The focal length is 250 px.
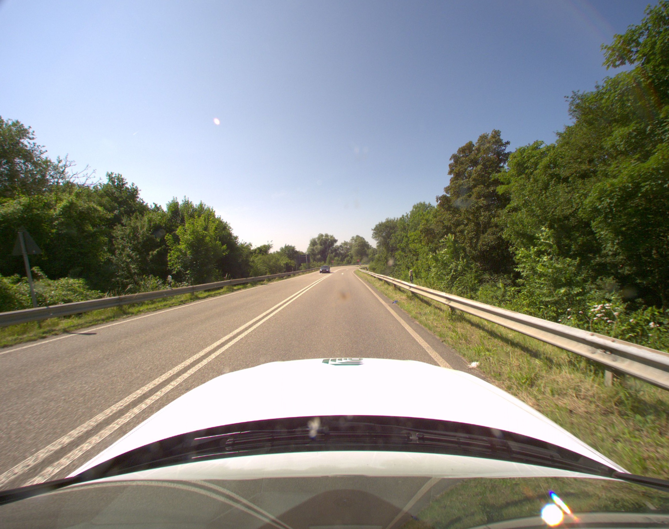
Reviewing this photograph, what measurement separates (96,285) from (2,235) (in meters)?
4.54

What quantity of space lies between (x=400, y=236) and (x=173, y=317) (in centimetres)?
5732

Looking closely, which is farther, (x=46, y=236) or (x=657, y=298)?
(x=46, y=236)

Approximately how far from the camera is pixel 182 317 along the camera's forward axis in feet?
25.4

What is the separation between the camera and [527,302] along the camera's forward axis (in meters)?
8.10

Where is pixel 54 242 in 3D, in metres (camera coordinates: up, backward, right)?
(1.12, -13.62, -15.51)

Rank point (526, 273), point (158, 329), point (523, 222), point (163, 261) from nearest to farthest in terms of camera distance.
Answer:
point (158, 329) < point (526, 273) < point (523, 222) < point (163, 261)

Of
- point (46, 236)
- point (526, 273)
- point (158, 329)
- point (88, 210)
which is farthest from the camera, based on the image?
point (88, 210)

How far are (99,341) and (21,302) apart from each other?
7128 millimetres

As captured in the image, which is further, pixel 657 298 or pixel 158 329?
pixel 657 298

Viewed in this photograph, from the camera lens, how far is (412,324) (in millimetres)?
6464

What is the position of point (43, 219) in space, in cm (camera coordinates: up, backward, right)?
(226, -1316, -1557)

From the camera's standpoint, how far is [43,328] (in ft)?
21.4

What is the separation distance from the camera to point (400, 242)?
6204cm

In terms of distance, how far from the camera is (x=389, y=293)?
12.3 meters

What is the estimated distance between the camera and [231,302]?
36.0ft

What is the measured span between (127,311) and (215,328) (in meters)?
4.75

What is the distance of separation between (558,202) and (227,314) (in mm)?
14549

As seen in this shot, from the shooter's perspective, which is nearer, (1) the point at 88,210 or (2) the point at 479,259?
(1) the point at 88,210

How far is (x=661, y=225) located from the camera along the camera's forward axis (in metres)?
7.40

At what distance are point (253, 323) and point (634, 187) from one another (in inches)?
448

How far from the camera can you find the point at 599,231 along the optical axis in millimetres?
9112

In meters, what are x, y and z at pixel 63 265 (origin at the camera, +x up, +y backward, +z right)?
(-0.13, -13.47, -14.83)
